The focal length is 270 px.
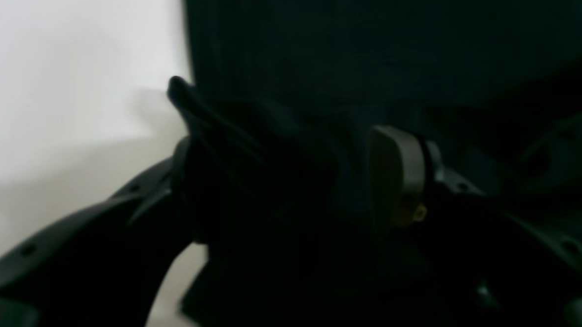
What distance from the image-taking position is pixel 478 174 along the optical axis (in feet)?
0.423

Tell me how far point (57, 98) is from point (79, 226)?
0.152 m

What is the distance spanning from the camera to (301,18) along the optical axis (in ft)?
0.448

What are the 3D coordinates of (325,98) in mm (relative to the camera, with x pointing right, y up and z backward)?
(17, 32, -132)

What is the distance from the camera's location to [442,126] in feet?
0.437

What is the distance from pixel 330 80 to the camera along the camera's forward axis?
0.440 ft

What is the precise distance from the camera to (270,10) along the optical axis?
0.136 metres

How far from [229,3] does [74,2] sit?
109 mm

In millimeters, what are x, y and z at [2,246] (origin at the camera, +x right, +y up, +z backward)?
(-174, -50, -167)

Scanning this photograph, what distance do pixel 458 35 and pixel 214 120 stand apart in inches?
5.30

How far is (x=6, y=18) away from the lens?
17.8 cm

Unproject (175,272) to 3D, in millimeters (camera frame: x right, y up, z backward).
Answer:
(-55, -52, -131)

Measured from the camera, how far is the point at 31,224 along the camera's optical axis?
0.540ft

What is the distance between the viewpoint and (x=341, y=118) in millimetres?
130

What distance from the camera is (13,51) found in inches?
6.90

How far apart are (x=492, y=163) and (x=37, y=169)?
0.257 m

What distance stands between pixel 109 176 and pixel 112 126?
29 millimetres

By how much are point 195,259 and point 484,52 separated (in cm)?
18.1
